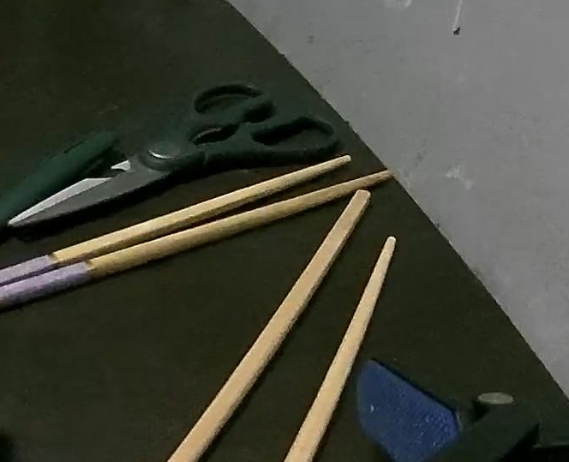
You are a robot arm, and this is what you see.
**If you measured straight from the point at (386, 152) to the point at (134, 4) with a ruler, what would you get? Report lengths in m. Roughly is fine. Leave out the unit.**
0.31

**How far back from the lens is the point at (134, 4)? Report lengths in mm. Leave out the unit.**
538

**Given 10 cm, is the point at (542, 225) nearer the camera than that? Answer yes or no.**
No

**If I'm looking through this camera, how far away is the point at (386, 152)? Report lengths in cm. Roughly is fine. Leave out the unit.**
36

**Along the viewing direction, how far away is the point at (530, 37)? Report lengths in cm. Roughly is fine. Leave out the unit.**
24

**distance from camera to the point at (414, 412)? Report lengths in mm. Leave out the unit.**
111

